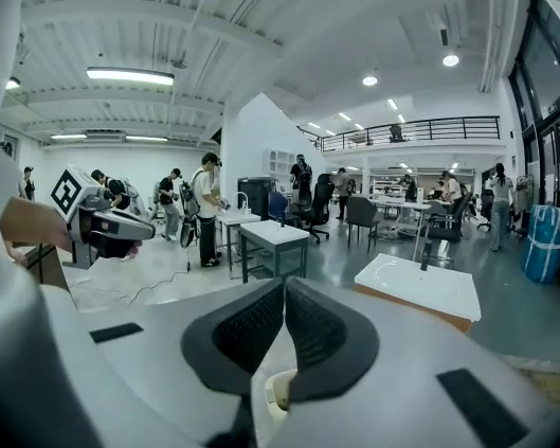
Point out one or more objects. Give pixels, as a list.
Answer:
- bin [277, 391]

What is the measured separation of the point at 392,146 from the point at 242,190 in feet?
17.739

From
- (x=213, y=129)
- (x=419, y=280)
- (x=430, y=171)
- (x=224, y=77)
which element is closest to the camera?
(x=419, y=280)

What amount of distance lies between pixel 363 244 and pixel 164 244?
12.402 ft

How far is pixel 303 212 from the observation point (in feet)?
8.595

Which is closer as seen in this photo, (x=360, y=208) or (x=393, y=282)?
(x=393, y=282)

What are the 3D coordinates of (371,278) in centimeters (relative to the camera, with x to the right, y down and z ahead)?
(46.2, 28.8, 74.4)

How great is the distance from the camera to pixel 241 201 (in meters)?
2.757

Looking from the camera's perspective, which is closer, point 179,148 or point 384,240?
point 384,240

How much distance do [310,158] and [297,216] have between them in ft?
10.394

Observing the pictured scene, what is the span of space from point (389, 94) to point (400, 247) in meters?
5.658

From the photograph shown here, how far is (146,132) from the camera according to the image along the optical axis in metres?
3.442

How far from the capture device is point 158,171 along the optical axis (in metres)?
4.166

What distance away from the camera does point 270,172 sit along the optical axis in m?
3.940

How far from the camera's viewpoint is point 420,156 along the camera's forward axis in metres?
4.078

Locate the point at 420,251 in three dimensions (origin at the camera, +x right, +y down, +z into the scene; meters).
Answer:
(2.103, 0.477, 1.934)

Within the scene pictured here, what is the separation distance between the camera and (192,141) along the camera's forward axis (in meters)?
4.440

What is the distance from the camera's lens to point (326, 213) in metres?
2.548
